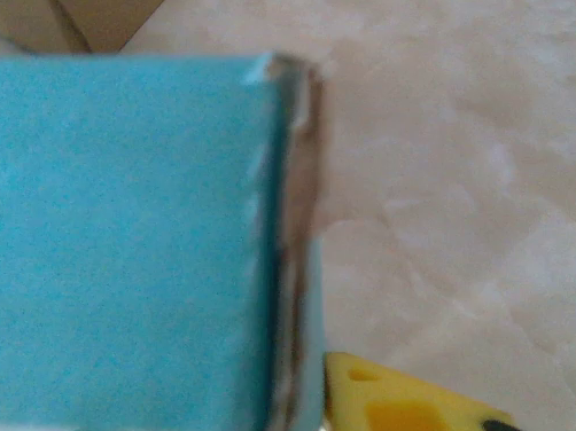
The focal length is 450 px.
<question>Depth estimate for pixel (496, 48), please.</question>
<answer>Approximately 0.189 m.</answer>
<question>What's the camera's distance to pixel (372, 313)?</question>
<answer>I'd estimate 0.154 m.</answer>
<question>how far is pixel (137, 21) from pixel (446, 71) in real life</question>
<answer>Approximately 0.137 m.</answer>
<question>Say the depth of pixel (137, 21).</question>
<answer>It's about 0.199 m away.</answer>
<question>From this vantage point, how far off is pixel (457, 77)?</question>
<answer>I'd say 0.185 m.</answer>
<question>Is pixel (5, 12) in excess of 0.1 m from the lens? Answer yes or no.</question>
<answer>yes</answer>
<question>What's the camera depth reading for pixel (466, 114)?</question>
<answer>0.179 m from the camera.</answer>
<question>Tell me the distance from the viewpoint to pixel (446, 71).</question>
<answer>0.187 m from the camera.</answer>
